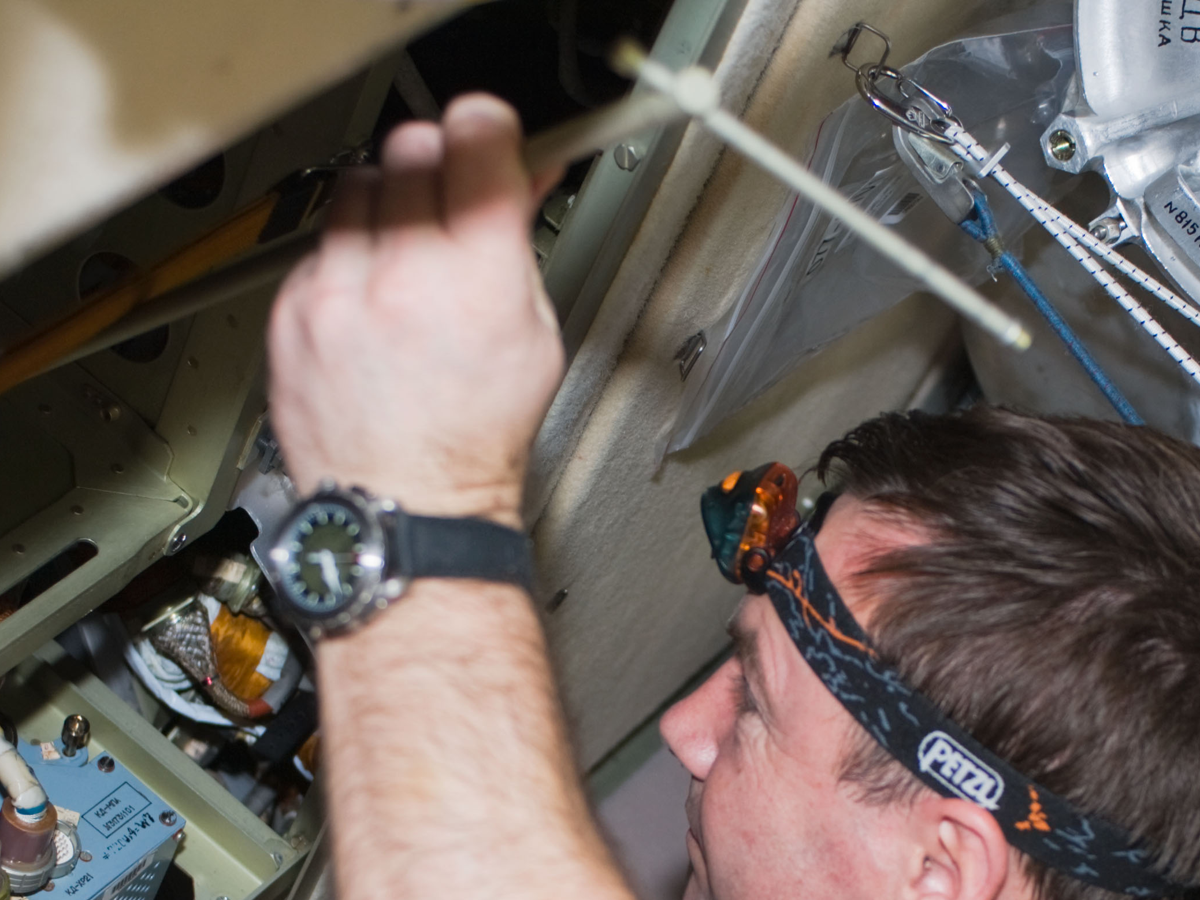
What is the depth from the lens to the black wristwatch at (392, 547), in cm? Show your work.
Edges: (274, 597), (527, 537)
Actual span across the line of sight: about 8.0 cm
Span in pixels = sqrt((527 - 274)^2 + (597 - 537)^2) = 260 px
Focal length: about 2880 px
Depth = focal length * actual span / span in pixels = 2880 * 8.0 / 260 = 88.6 cm
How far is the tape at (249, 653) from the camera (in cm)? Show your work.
Edges: (210, 625), (281, 674)
Actual span across the line of sight: about 5.1 cm
Span in pixels = sqrt((281 - 210)^2 + (674 - 625)^2) = 86 px
Depth = focal length * actual span / span in pixels = 2880 * 5.1 / 86 = 170.8 cm
